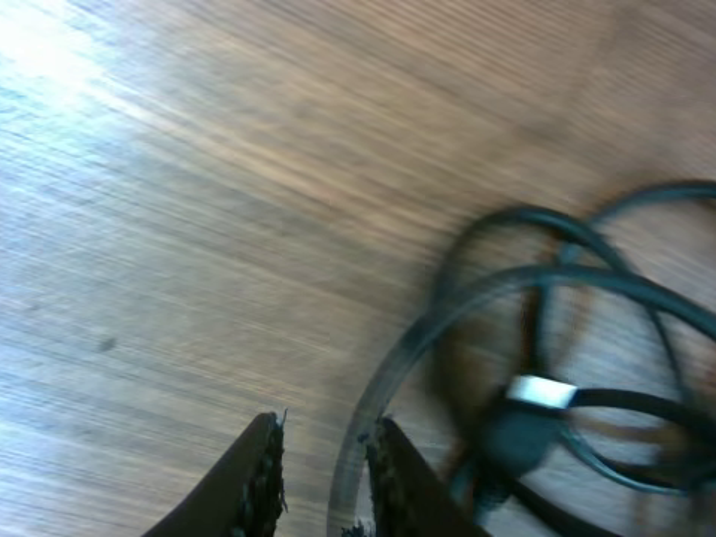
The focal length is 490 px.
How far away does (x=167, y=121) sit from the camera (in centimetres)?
13.3

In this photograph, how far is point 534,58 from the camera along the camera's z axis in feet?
0.501

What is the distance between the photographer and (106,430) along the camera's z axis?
0.138 metres

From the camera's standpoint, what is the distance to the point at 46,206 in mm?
129

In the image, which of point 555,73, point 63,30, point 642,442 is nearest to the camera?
point 63,30

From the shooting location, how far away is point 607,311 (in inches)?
6.58

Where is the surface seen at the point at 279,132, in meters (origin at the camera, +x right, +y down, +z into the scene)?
(-0.023, -0.040, 0.139)

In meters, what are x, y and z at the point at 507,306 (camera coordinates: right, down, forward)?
(0.048, 0.012, 0.160)

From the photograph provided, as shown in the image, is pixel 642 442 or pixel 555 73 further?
pixel 642 442

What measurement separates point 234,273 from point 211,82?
5.5 centimetres

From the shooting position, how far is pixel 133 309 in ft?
0.446

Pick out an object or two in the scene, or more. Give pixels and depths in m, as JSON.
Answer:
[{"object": "silver-tipped plug", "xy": [539, 394], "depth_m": 0.164}]

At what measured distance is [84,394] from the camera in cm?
13.6

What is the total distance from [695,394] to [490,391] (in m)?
0.079

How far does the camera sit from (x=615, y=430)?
0.567ft

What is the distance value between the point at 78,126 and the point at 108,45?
2.3 centimetres

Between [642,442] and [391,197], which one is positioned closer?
[391,197]

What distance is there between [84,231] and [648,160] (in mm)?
178
